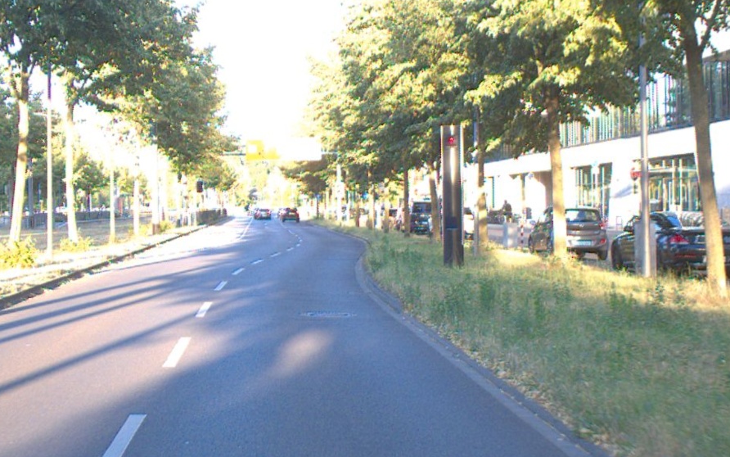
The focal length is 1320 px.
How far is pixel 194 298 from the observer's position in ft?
77.5

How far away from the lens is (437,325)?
1742 cm

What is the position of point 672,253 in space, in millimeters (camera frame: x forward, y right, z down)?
(27727, 6333, 493)

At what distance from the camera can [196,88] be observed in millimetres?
59476

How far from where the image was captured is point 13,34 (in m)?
26.6

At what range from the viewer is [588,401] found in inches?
389

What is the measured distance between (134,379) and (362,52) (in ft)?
85.7

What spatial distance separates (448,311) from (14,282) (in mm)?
11003

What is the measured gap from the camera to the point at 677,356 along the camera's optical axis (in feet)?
40.7

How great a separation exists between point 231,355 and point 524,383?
406 centimetres

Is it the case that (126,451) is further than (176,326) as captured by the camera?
No

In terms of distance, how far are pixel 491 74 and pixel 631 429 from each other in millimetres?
19225

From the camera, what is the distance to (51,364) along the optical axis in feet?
44.5

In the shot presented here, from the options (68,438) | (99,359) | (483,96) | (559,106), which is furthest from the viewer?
(559,106)

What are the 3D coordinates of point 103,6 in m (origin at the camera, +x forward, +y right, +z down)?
(27.39, -5.48, -4.43)

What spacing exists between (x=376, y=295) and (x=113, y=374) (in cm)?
1290

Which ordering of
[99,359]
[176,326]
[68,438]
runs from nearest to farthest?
[68,438] → [99,359] → [176,326]

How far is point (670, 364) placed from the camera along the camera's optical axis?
490 inches

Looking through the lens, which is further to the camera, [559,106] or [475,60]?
[559,106]

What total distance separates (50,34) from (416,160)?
25.4 meters

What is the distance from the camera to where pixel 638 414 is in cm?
927

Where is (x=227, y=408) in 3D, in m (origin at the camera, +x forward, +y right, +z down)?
(10.56, -1.10, 1.37)

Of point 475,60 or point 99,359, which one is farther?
point 475,60
